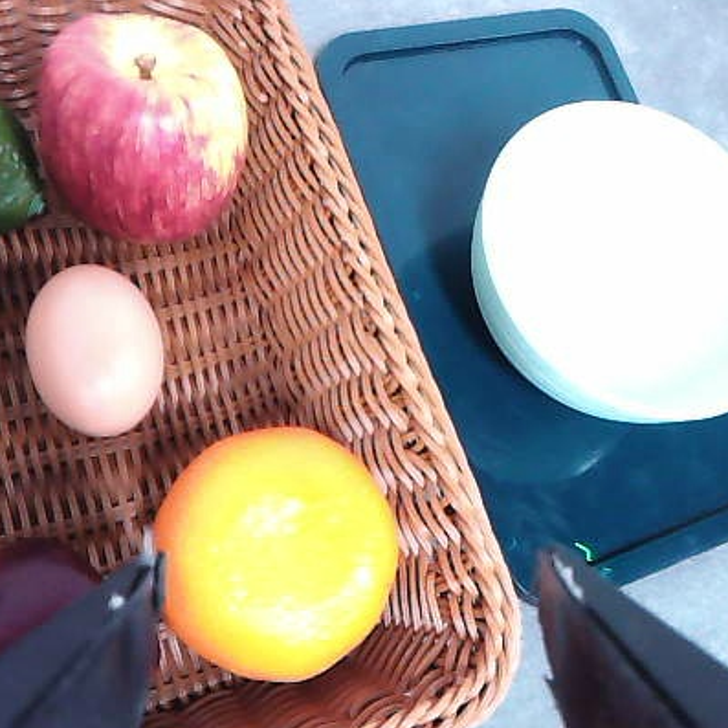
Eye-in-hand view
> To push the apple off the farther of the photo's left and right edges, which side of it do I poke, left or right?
left
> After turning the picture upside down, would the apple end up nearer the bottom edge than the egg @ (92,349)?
yes
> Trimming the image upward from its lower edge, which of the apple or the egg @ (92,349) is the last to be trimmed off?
the apple
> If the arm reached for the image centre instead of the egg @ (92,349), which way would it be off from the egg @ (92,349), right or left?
right
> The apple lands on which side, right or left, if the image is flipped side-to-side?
right
